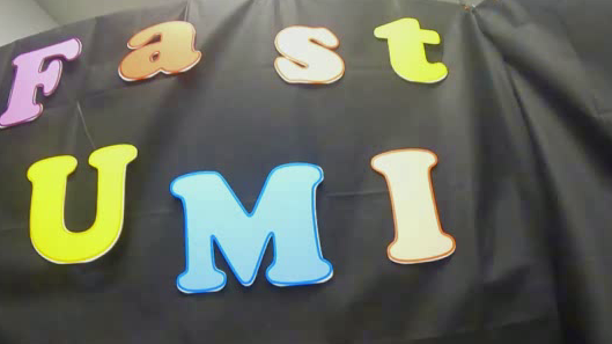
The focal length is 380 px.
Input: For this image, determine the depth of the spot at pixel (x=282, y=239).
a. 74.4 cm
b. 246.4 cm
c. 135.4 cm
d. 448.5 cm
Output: a
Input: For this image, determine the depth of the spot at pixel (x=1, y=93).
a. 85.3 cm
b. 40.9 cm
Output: a
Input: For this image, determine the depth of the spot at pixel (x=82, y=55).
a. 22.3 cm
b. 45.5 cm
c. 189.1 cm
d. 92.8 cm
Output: d
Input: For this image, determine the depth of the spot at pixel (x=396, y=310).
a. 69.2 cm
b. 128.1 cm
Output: a
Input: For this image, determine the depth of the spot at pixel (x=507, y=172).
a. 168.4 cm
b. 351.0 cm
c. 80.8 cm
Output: c
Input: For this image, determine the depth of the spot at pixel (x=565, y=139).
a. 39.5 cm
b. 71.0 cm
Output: b
